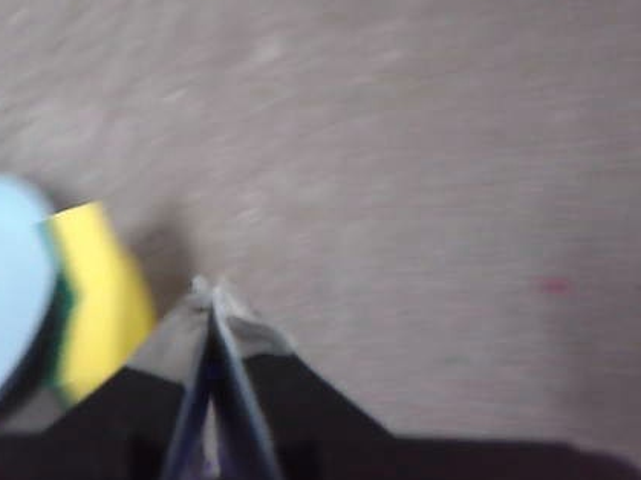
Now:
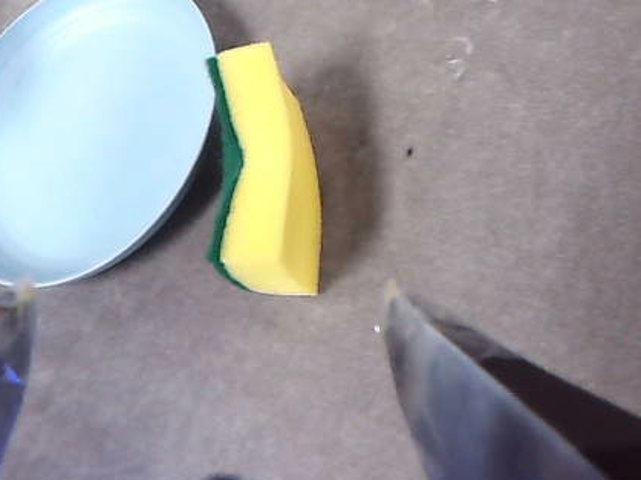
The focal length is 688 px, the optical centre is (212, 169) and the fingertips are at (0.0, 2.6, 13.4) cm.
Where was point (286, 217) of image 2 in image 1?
[122, 333]
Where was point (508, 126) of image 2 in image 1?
[295, 253]
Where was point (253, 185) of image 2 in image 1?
[90, 314]
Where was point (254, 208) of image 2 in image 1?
[91, 331]
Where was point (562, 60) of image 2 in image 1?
[326, 200]
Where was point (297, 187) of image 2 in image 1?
[131, 311]
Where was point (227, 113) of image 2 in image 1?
[63, 268]
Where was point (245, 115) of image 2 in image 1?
[80, 261]
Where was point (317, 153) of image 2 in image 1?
[150, 296]
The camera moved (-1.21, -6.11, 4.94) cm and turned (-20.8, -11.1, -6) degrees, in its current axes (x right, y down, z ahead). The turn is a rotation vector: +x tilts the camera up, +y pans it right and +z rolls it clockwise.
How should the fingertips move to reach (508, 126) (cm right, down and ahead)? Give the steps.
In image 1: (295, 253)
Lens distortion: small
Corrected for the turn = (295, 253) rotated by (20.8, 11.1, 6) degrees = (443, 14)
Parallax in y = 14 - 126 = -112 px
Pixels from centre = 14 - 169 = -155 px
Depth = (focal length * move down - pixels from centre * move ahead) / parallax = (688 * (-6.11) - (-155) * 4.94) / (-112) = (-4203.68 - (-765.7)) / (-112) = -3437.98 / (-112) = 30.7 cm
Right of the camera = (x - centre x) * depth / focal length = (508 - 212) * 30.7 / 688 = 13.2 cm
Down from the camera = (y - centre y) * depth / focal length = (126 - 169) * 30.7 / 688 = -1.9 cm
Offset = (right, down, depth) - fingertips = (13.2, -1.9, 30.7) - (0.0, 2.6, 13.4) = (13.2, -4.5, 17.3) cm
Between the fingers? no
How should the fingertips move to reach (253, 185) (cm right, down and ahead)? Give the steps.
In image 1: (90, 314)
Lens distortion: small
Corrected for the turn = (90, 314) rotated by (20.8, 11.1, 6) degrees = (225, 54)
Parallax in y = 54 - 185 = -131 px
Pixels from centre = 54 - 169 = -115 px
Depth = (focal length * move down - pixels from centre * move ahead) / parallax = (688 * (-6.11) - (-115) * 4.94) / (-131) = (-4203.68 - (-568.1)) / (-131) = -3635.58 / (-131) = 27.8 cm
Right of the camera = (x - centre x) * depth / focal length = (253 - 212) * 27.8 / 688 = 1.7 cm
Down from the camera = (y - centre y) * depth / focal length = (185 - 169) * 27.8 / 688 = 0.6 cm
Offset = (right, down, depth) - fingertips = (1.7, 0.6, 27.8) - (0.0, 2.6, 13.4) = (1.7, -2.0, 14.4) cm
Between the fingers? no
